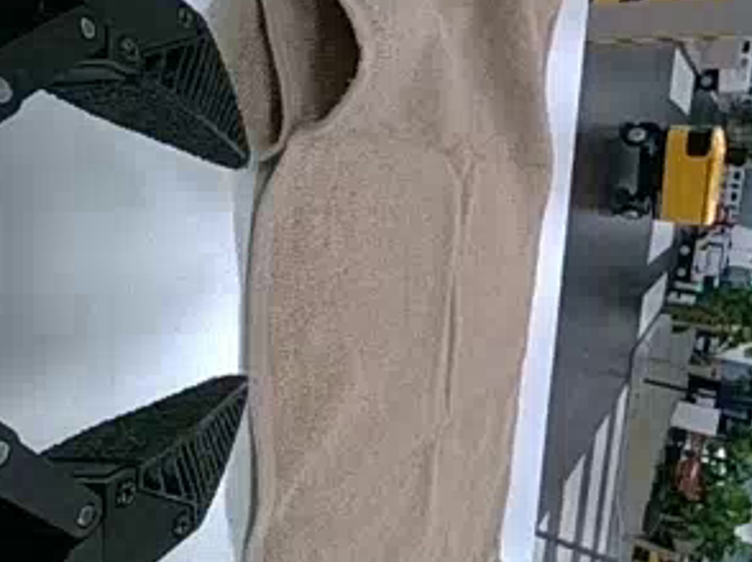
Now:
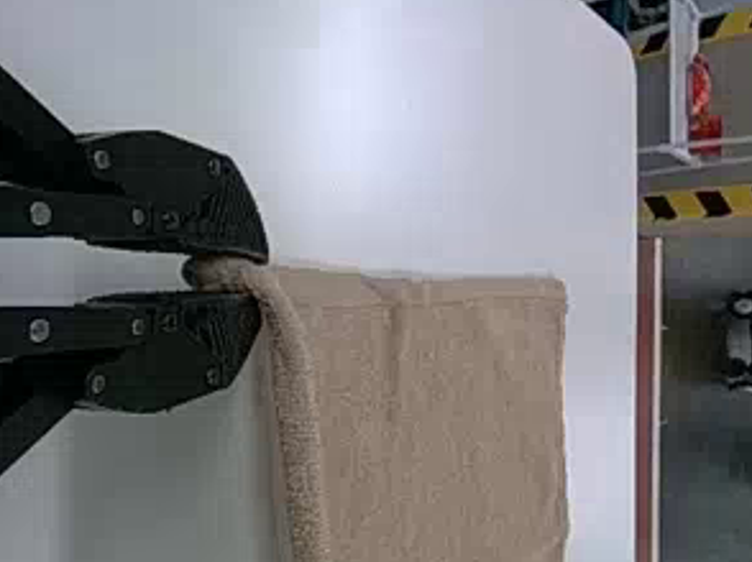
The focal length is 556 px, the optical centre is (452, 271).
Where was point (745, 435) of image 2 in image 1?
[622, 259]
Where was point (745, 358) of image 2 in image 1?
[631, 188]
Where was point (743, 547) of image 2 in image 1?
[608, 353]
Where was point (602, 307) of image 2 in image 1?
out of view
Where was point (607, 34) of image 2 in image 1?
out of view
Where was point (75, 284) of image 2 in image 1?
out of view
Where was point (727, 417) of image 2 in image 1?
[609, 240]
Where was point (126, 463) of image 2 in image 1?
out of view
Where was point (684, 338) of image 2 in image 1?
[581, 156]
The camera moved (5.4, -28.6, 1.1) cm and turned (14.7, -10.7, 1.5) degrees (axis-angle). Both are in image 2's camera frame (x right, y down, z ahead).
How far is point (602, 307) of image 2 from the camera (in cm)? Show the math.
In image 1: out of view, so can't triangulate
Depth ≈ 50.3 cm
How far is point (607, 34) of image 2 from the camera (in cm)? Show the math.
In image 1: out of view, so can't triangulate
Depth ≈ 52.5 cm
